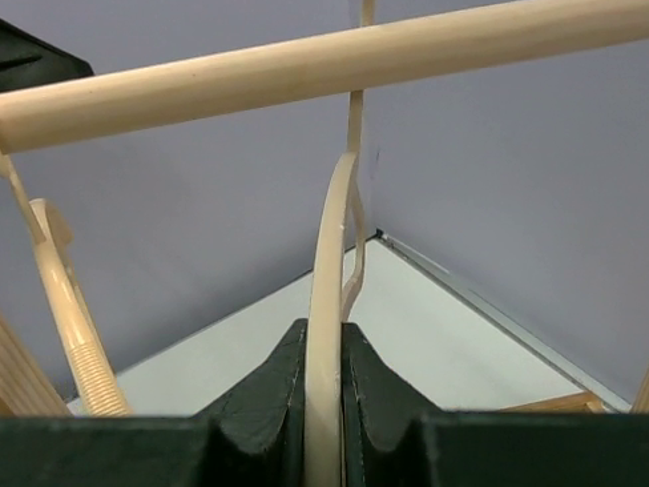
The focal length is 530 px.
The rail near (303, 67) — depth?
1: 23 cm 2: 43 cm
1: 23 cm
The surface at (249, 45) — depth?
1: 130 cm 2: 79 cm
2: 79 cm
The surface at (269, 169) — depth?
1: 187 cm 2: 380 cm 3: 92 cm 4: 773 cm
3: 92 cm
